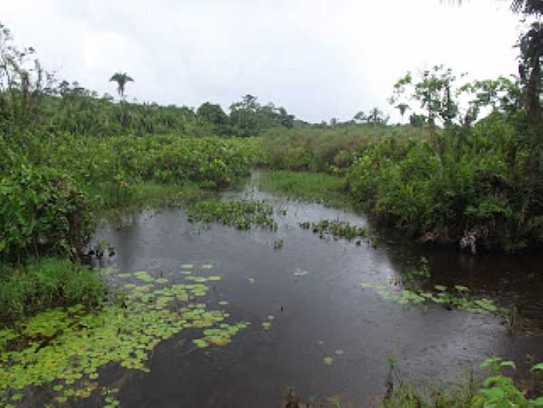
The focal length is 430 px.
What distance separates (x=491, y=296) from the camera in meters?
6.55

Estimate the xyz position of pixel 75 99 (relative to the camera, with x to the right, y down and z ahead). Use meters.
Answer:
(-10.99, -5.85, 24.19)

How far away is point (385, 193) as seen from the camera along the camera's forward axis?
10828 millimetres

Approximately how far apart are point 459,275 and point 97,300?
5.79 m

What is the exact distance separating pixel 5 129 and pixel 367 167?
9639 mm

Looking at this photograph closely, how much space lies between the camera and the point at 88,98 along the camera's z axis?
2594 cm

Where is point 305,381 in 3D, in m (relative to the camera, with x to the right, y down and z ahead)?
(0.35, 1.79, 4.36)

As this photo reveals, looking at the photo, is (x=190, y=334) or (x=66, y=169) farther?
(x=66, y=169)

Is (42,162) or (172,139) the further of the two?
(172,139)

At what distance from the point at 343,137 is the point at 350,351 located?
15.5 metres

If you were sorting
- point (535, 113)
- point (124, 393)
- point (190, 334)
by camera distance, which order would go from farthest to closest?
point (535, 113) → point (190, 334) → point (124, 393)

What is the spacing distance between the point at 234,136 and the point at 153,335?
30.4 m

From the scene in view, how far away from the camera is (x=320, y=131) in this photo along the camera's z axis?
22641 mm

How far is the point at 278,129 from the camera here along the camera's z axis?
25391mm

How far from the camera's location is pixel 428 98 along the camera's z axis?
10.4 m

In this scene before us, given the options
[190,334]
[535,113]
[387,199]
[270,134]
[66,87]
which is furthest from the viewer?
[270,134]

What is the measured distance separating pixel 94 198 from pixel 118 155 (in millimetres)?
5415

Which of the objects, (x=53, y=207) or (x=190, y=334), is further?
(x=53, y=207)

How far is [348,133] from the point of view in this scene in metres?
19.9

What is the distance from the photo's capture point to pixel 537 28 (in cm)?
561

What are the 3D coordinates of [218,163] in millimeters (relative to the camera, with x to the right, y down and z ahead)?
(-1950, -1478, 15781)

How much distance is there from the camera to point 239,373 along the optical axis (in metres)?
4.46

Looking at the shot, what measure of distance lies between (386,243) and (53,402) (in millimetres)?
7052
